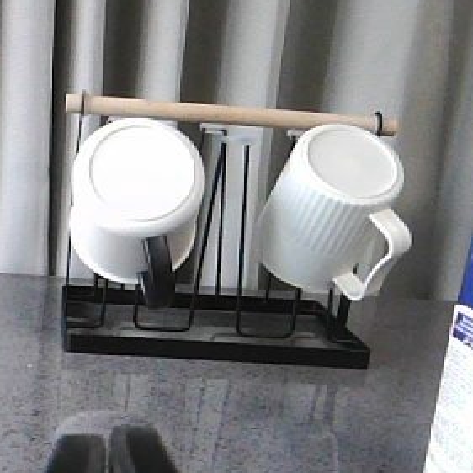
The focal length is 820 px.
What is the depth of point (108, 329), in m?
0.63
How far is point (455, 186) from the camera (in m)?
0.81
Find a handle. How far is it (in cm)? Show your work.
Pixel: (157, 278)
Opposite edges: (157, 236), (157, 308)
Apparent size = 308 - 236 = 72 px
True size ~ 4.8 cm
Distance = focal length * true size / apparent size = 820 * 4.8 / 72 = 54.7 cm
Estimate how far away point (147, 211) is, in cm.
51.8
